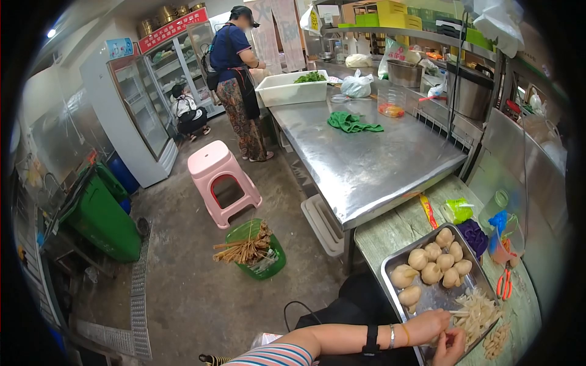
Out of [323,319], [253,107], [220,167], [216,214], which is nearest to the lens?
[323,319]

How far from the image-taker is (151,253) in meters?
1.134

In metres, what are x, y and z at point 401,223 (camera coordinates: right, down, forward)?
(0.330, 0.129, 0.504)

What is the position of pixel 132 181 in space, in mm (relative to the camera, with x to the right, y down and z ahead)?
(-2049, -1, 1703)

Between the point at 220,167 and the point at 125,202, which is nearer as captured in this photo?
the point at 220,167

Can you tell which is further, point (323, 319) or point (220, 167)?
point (220, 167)

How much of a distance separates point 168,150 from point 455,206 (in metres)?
2.574

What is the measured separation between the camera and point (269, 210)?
129.9 centimetres

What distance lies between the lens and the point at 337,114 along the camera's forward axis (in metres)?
0.735

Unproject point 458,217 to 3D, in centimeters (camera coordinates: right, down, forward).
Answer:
(50.8, 11.0, 41.1)

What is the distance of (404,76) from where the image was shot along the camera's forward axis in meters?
0.653

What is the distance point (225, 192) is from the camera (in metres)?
1.608

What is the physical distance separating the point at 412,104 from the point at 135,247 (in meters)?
2.223

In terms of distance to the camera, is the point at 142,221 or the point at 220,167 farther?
the point at 142,221

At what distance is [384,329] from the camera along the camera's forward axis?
0.259 metres

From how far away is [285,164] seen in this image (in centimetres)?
156.4

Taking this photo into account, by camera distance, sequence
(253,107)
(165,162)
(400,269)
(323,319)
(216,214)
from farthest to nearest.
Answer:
(165,162)
(253,107)
(216,214)
(323,319)
(400,269)

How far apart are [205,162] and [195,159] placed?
109 mm

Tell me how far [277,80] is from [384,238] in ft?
3.336

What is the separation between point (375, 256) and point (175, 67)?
3282 mm

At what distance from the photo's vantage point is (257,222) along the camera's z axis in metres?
0.938

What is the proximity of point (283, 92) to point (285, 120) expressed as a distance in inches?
7.82

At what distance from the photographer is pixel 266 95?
3.071 feet
